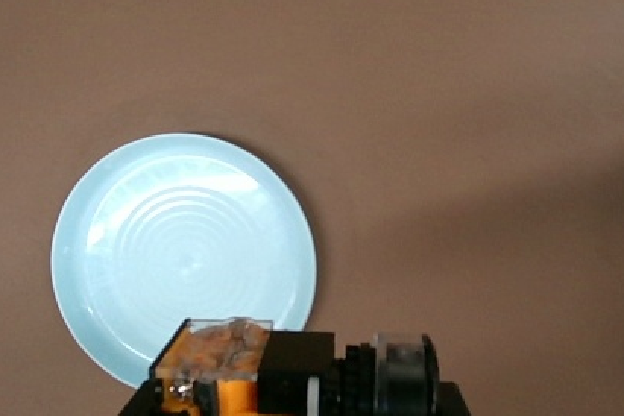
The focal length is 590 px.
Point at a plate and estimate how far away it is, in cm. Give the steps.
Position in the image: (181, 228)
Edges: (54, 291), (300, 206)
Span in pixels = √((300 − 54)² + (291 − 206)²) = 260 px
Actual span ≈ 18.3 cm
Distance = focal length × actual span / span in pixels = 590 × 18.3 / 260 = 41.5 cm
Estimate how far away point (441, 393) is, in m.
0.147
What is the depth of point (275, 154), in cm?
41.5
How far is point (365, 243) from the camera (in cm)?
41.7
